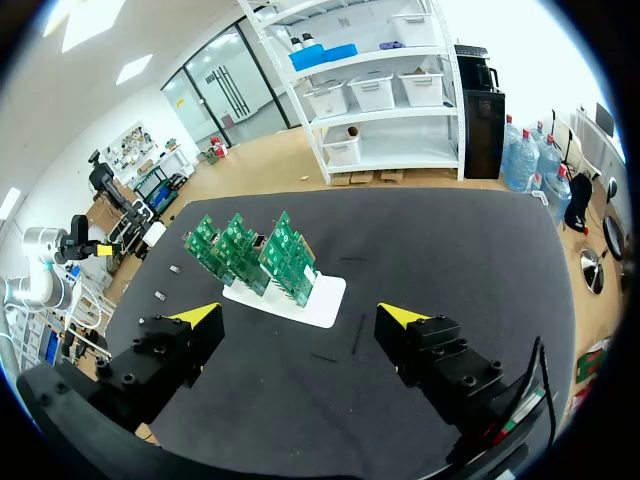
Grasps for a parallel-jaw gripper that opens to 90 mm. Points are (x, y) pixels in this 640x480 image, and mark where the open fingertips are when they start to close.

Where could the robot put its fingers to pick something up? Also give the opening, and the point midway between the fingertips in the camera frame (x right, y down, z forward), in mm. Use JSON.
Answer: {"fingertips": [[263, 280], [303, 227]], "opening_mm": 76, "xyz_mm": [-24, 21, 229]}

